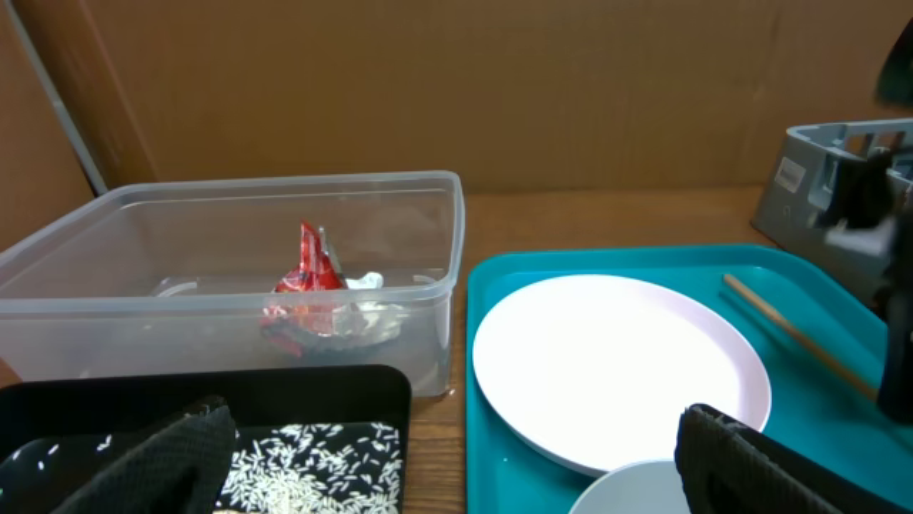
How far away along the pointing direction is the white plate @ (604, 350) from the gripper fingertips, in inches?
Around 8.0 inches forward.
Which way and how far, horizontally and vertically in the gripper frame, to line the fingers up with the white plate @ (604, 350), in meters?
Move 0.107 meters to the right and 0.137 meters down.
